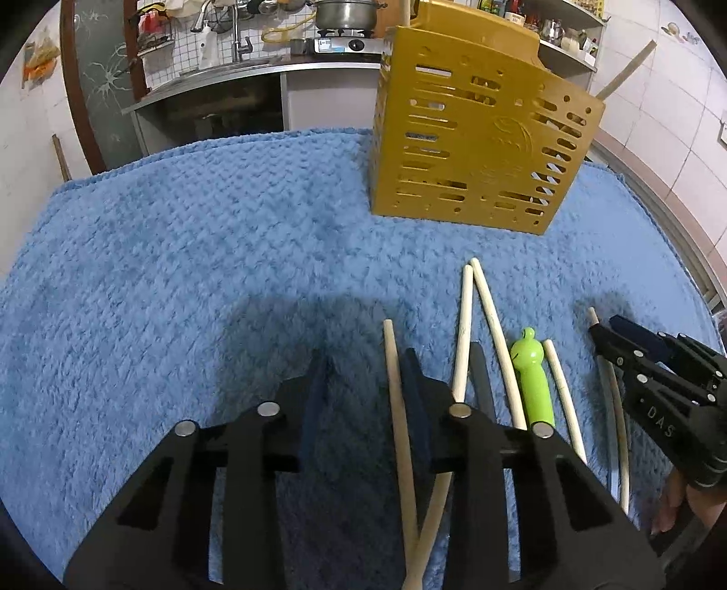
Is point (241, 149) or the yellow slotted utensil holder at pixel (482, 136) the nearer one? the yellow slotted utensil holder at pixel (482, 136)
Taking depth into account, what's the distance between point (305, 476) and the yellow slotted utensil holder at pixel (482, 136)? about 200mm
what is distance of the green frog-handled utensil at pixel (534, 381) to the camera about 113mm
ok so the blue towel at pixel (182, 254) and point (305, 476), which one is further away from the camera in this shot the blue towel at pixel (182, 254)
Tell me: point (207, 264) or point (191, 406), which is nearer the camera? point (191, 406)
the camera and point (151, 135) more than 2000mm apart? no
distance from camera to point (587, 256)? about 194mm
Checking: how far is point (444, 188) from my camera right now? about 174mm
